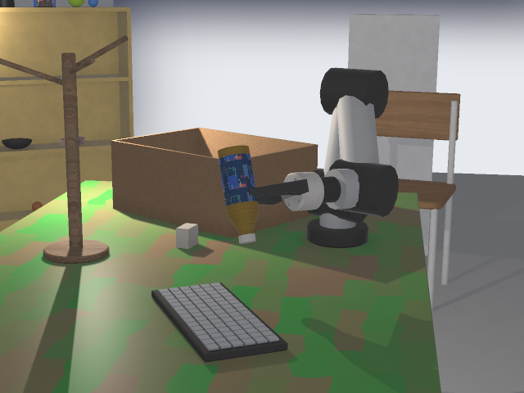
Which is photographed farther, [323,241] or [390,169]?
[323,241]

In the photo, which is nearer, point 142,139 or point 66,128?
point 66,128

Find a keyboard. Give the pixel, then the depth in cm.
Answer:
(217, 322), 139.5 cm

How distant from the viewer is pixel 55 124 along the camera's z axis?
3.938m

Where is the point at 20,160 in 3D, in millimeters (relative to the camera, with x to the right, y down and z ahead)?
(-1058, -160, 3908)

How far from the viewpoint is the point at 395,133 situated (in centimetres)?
392.3

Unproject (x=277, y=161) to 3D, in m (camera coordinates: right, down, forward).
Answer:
(0.036, -0.079, 2.016)

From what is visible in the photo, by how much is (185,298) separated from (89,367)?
27.3 centimetres

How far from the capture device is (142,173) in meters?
2.099

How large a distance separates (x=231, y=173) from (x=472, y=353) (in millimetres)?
1916

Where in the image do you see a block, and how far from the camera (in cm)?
[187, 236], 184.5 cm

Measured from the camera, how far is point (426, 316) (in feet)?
4.841

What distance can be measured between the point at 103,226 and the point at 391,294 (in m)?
0.747

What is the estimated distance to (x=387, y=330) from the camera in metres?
1.413

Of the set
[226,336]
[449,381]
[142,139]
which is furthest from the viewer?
[449,381]

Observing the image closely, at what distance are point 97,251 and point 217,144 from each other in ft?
2.103

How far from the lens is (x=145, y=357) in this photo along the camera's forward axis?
1.301 metres

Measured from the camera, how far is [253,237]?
1594 mm

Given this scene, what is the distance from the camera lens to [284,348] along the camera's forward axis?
1326 millimetres
